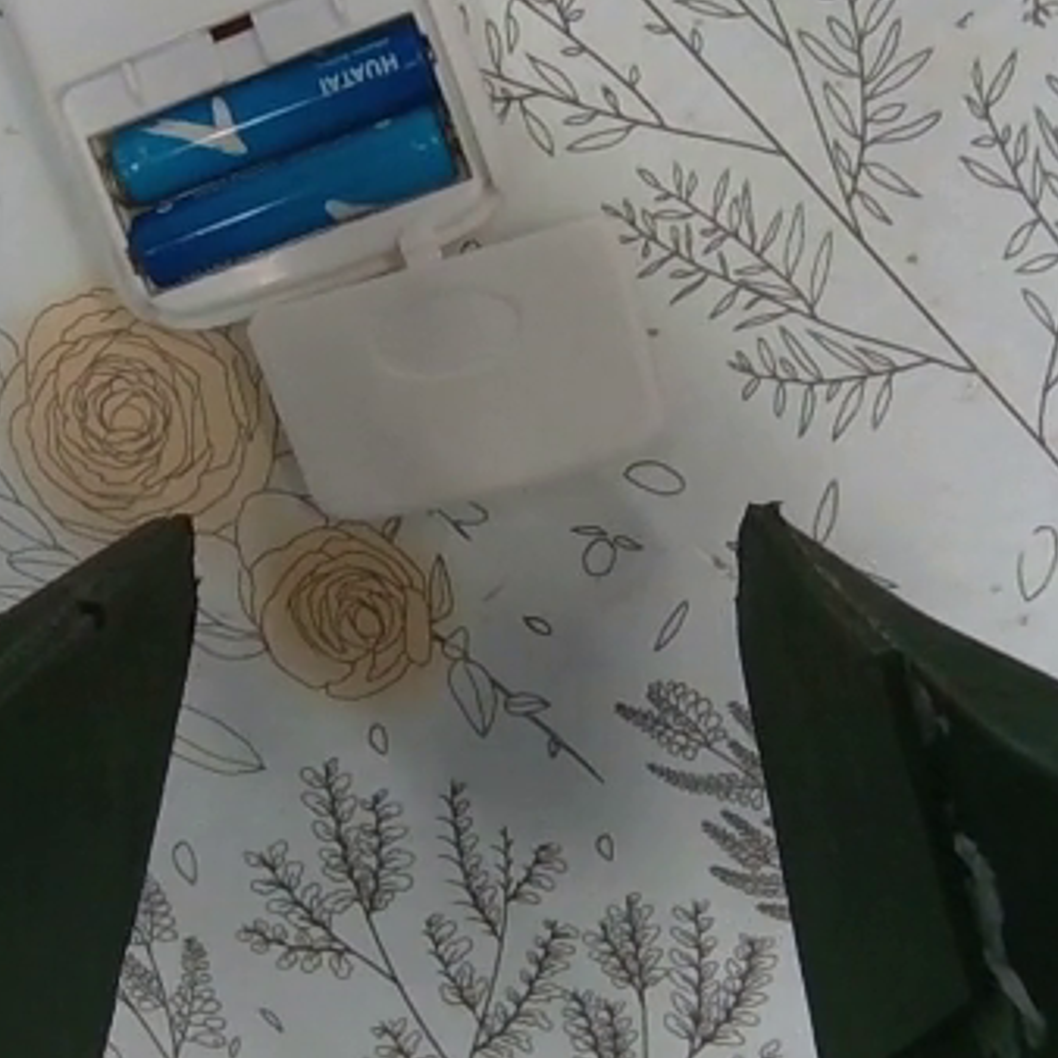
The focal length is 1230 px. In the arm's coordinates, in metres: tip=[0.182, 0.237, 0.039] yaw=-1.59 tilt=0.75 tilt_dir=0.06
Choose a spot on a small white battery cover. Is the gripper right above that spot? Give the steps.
Small white battery cover: pixel (464, 377)
Going straight down, the gripper lands at: (480, 505)
Offset right in the picture ≈ -0.001 m
Offset up in the picture ≈ 0.018 m
Picture right, in the arm's axes = (cos(yaw), sin(yaw)) = (cos(-1.59), sin(-1.59)) = (-0.019, -1.000)
Picture up, in the arm's axes = (-sin(yaw), cos(yaw)) = (1.000, -0.019)
Move = offset right × picture right + offset up × picture up = -0.001 × (-0.019, -1.000) + 0.018 × (1.000, -0.019) = (0.018, 0.001) m
New position = tip + move = (0.182, 0.237) + (0.018, 0.001) = (0.200, 0.238) m
Length of the move = √(0.018² + 0.001²) = 0.018 m
Lined up (within 0.02 m)? 0.018 < 0.02, so yes
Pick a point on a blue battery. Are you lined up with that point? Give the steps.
Blue battery: pixel (374, 76)
Going straight down, the gripper lands at: (480, 505)
Offset right in the picture ≈ -0.012 m
Offset up in the picture ≈ 0.057 m
Picture right, in the arm's axes = (cos(yaw), sin(yaw)) = (cos(-1.59), sin(-1.59)) = (-0.019, -1.000)
Picture up, in the arm's axes = (-sin(yaw), cos(yaw)) = (1.000, -0.019)
Move = offset right × picture right + offset up × picture up = -0.012 × (-0.019, -1.000) + 0.057 × (1.000, -0.019) = (0.057, 0.011) m
New position = tip + move = (0.182, 0.237) + (0.057, 0.011) = (0.239, 0.248) m
Length of the move = √(0.057² + 0.011²) = 0.058 m
Lined up (within 0.02 m)? 0.058 ≥ 0.02, so no
